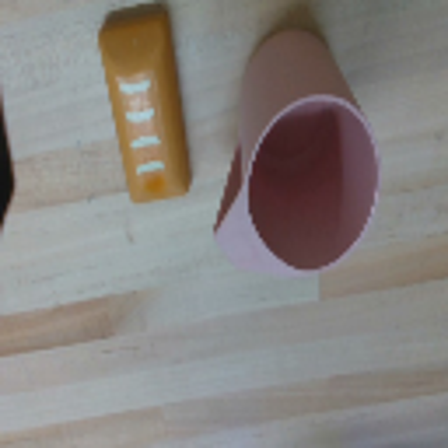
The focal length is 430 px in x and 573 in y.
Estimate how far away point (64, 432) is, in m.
0.46
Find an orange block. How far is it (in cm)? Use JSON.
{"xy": [141, 106], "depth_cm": 30.3}
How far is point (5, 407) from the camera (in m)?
0.45
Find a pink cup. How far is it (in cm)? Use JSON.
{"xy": [306, 176], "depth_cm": 31.9}
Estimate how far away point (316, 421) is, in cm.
46.1
